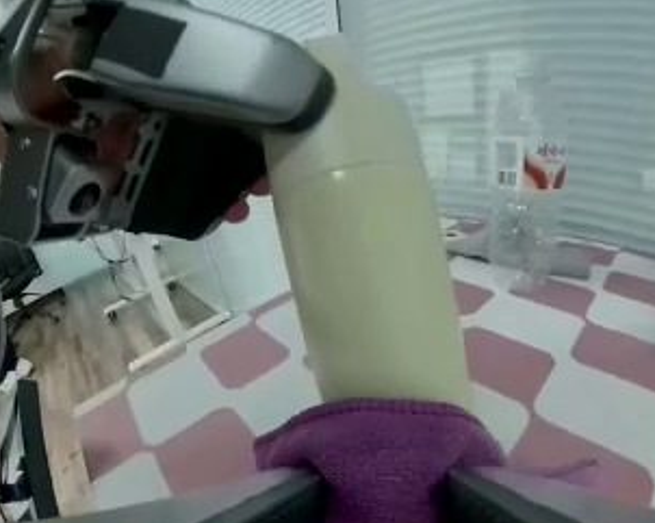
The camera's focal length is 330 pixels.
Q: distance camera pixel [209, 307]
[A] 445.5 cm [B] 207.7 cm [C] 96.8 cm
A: [B]
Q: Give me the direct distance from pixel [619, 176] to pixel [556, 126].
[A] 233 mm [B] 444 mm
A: [A]
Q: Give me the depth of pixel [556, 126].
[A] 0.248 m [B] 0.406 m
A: [A]
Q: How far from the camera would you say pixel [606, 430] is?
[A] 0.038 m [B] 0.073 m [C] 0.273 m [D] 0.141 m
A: [D]
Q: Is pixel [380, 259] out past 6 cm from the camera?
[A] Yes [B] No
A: [A]
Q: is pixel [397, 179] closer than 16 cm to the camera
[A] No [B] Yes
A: [B]
